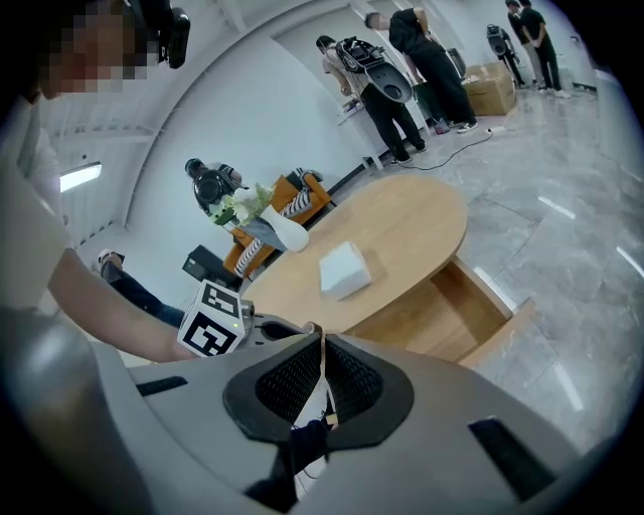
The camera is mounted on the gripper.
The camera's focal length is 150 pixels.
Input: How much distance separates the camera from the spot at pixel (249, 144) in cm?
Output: ~163 centimeters
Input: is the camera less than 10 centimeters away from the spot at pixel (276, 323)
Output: No
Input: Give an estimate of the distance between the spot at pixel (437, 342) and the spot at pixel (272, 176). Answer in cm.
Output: ~238 centimeters
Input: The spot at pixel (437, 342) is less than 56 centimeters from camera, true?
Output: Yes
